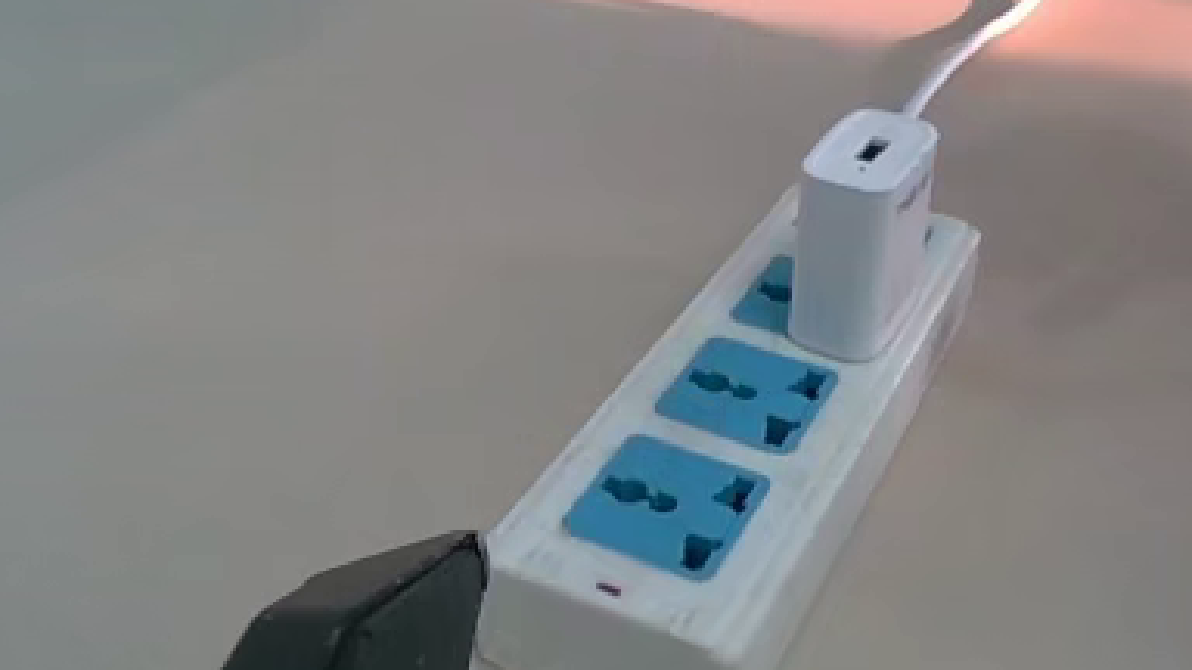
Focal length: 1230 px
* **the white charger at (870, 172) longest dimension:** 6 cm
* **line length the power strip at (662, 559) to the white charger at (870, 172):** 10 cm
